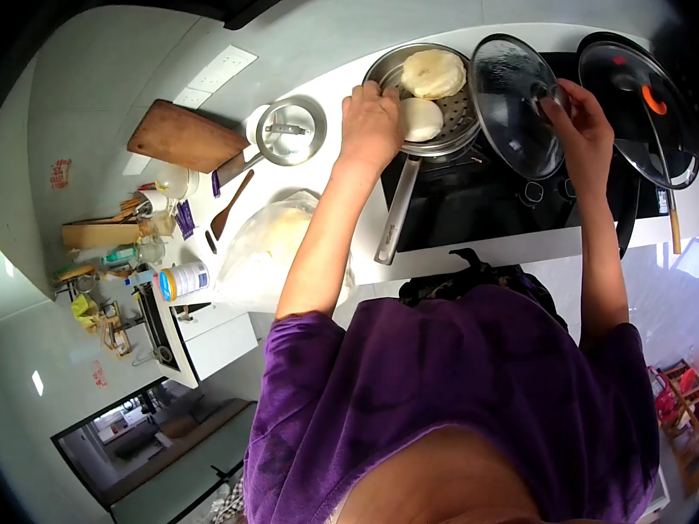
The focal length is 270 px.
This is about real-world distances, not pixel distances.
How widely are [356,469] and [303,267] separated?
0.720ft

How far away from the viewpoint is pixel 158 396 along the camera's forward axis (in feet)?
13.50

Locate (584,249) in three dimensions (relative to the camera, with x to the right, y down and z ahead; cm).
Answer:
(30.1, -2.1, 24.6)

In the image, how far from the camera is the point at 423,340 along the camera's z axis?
0.25m

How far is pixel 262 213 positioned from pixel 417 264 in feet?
1.37

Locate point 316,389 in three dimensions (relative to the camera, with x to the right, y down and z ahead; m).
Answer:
(-0.031, 0.116, 0.226)

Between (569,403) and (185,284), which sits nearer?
(569,403)

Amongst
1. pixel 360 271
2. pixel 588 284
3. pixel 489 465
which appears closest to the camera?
pixel 489 465

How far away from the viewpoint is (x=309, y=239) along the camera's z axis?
309 mm

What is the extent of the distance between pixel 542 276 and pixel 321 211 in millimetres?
1358

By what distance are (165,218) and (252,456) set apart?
126.7 cm

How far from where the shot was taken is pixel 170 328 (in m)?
1.31

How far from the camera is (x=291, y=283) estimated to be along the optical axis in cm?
31.9

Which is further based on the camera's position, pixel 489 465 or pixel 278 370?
pixel 278 370

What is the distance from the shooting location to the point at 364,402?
0.662 feet

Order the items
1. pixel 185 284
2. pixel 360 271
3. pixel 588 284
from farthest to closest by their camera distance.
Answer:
pixel 185 284
pixel 360 271
pixel 588 284

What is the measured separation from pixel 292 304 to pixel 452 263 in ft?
1.84

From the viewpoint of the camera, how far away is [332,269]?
31.2 cm

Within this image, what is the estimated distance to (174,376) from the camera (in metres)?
1.44

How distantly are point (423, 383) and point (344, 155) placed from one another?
0.791 feet

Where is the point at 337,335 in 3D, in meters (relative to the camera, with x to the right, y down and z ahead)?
(-0.014, 0.086, 0.306)

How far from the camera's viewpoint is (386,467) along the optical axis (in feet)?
0.48
